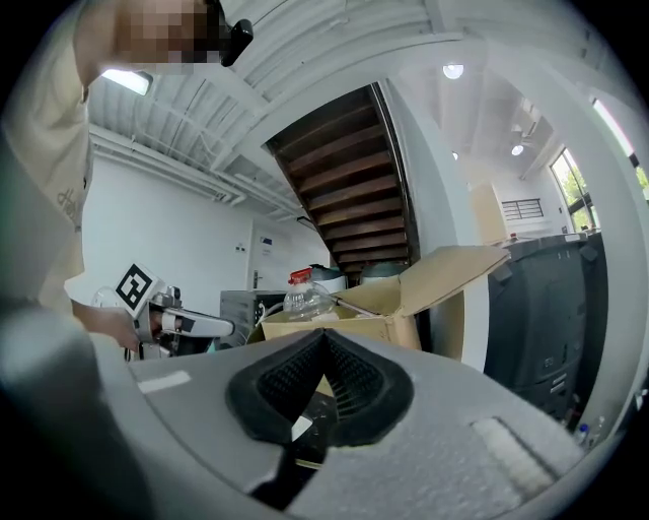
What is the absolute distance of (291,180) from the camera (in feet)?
5.705

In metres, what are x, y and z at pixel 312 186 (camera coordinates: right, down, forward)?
(-0.159, -0.820, 1.739)

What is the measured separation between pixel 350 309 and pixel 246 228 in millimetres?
2601

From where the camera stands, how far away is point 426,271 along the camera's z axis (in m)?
0.445

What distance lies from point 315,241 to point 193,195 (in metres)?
2.910

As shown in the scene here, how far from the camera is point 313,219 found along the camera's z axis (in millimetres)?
2097

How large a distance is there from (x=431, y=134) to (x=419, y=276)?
66.2 centimetres

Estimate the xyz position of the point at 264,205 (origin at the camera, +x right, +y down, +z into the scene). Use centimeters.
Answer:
(-126.6, -100.8, 292.9)

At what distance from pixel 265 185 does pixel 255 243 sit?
1086 millimetres

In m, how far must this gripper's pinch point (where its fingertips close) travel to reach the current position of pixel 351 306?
0.595

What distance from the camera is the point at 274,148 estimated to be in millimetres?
1504

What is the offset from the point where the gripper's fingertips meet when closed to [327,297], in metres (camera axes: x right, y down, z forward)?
(0.011, 0.144, 0.597)

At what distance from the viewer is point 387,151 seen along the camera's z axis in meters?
1.287

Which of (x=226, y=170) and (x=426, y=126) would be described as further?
(x=226, y=170)

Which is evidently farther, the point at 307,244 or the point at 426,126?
the point at 307,244

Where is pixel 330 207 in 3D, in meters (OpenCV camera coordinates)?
(0.051, -0.617, 1.946)

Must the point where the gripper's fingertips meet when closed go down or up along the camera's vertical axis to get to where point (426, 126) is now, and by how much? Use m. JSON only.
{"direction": "up", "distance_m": 0.678}

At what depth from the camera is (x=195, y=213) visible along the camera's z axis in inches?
73.56

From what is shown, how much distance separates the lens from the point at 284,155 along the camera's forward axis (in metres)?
1.563

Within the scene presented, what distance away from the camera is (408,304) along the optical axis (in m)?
0.308

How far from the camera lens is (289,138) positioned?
54.94 inches

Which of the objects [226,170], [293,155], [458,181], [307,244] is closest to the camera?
[458,181]

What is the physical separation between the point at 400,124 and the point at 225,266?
9.529ft

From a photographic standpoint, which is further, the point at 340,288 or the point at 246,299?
the point at 340,288

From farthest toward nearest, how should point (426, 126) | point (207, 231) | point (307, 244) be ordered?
point (307, 244) > point (207, 231) > point (426, 126)

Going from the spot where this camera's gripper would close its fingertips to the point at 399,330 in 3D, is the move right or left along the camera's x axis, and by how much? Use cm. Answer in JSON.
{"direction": "right", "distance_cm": 16.4}

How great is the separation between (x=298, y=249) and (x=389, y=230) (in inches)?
91.52
